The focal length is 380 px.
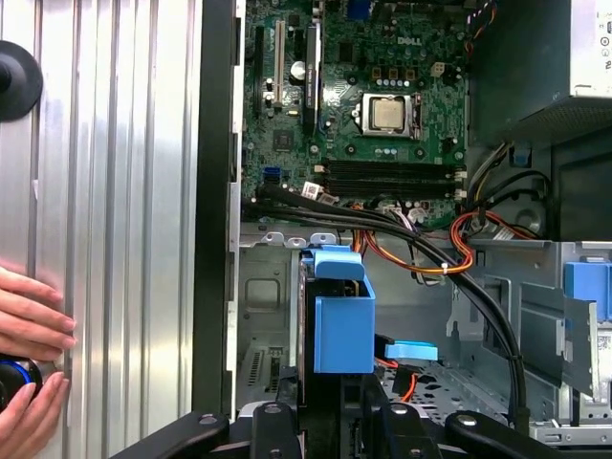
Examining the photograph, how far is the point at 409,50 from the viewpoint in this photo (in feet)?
1.305

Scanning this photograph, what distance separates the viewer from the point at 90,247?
0.400m

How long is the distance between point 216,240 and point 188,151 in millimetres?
204

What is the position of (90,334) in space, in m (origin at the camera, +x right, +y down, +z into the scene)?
(-0.229, 0.107, 0.398)

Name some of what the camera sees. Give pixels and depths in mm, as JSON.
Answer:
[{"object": "blue carrier", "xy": [343, 321], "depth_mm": 122}]

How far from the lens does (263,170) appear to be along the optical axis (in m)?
0.391

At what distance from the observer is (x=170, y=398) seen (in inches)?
15.79

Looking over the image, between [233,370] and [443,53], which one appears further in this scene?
[443,53]

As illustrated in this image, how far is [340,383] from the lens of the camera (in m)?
0.132

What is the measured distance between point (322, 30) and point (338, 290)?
282 millimetres

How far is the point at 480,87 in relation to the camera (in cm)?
39.6

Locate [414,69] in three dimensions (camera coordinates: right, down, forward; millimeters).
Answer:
(116, -176, 402)

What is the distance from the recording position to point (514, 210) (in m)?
0.421

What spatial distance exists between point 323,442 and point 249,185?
0.292 meters

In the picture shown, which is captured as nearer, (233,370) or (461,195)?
(233,370)

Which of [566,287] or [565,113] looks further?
[565,113]

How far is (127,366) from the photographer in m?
0.400

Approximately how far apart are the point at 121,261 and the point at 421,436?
0.381m
